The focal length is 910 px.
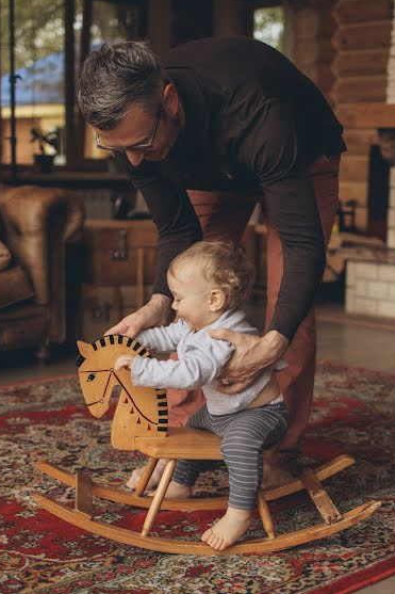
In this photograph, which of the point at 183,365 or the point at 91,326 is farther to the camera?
the point at 91,326

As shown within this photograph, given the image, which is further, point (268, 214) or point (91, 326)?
point (91, 326)

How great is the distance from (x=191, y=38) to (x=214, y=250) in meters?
6.18

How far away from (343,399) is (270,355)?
169cm

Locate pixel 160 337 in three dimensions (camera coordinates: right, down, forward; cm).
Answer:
(-9, 10, 216)

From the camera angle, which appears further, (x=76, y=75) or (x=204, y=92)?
(x=76, y=75)

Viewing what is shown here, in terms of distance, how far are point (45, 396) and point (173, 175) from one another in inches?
62.8

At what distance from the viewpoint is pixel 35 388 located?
367 centimetres

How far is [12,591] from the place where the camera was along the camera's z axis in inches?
72.7

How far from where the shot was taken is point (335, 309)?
593cm

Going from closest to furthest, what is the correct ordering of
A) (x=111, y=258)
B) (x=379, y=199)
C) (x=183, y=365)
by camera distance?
(x=183, y=365) < (x=111, y=258) < (x=379, y=199)

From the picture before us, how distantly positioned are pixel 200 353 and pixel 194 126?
492 millimetres

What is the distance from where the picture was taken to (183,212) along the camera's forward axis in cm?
231

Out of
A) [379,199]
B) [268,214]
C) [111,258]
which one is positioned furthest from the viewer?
[379,199]

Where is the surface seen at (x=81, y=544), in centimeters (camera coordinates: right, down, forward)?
(-27, 57, 208)

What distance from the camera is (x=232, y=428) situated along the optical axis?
6.65ft

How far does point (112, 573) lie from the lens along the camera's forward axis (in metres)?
1.93

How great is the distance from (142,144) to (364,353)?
2.87 m

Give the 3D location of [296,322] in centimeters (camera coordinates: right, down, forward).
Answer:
(21, 6, 195)

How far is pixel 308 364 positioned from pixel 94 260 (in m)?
2.35

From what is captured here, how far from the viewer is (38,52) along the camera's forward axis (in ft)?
23.2

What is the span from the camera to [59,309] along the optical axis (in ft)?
13.9

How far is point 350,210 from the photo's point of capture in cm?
650
